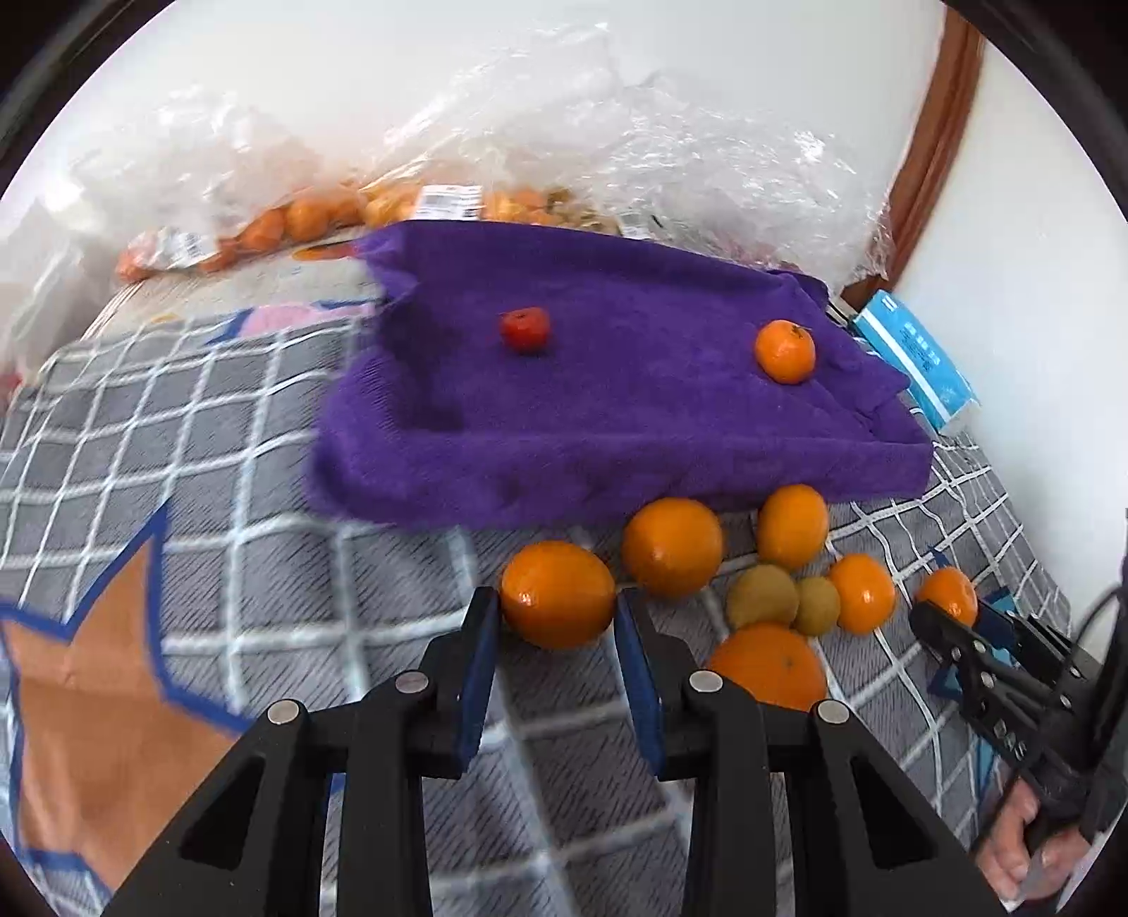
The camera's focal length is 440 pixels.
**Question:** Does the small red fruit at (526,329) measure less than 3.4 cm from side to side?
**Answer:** yes

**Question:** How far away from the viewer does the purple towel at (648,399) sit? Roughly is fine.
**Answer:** roughly 21 cm

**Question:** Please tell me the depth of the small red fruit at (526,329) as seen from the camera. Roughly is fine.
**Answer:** roughly 20 cm

